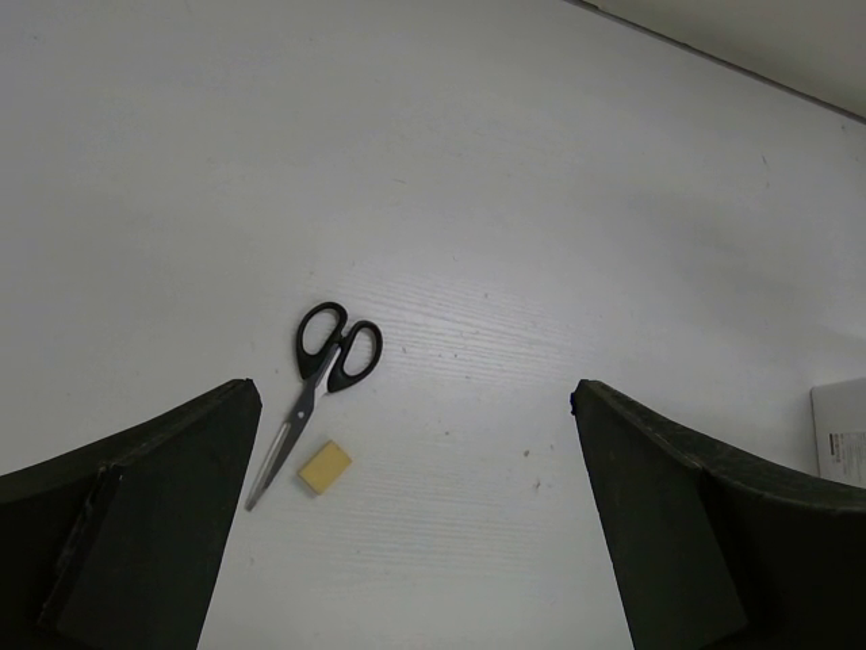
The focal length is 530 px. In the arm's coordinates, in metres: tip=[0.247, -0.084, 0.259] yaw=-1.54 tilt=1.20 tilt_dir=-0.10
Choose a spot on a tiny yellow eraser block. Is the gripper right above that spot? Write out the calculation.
Tiny yellow eraser block: pixel (329, 463)
Spot straight below the gripper: (315, 452)
Offset right in the picture: about 0.010 m
Offset up in the picture: about -0.008 m
Picture right, in the arm's axes = (cos(yaw), sin(yaw)) = (cos(-1.54), sin(-1.54)) = (0.031, -1.000)
Picture up, in the arm's axes = (-sin(yaw), cos(yaw)) = (1.000, 0.031)
Move = offset right * picture right + offset up * picture up = 0.010 * (0.031, -1.000) + (-0.008) * (1.000, 0.031) = (-0.008, -0.010) m
Target = tip + move = (0.247, -0.084) + (-0.008, -0.010) = (0.239, -0.094) m
Distance to move = sqrt((-0.008)^2 + (-0.010)^2) = 0.013 m
Lined up (within 0.02 m)? 0.013 < 0.02, so yes
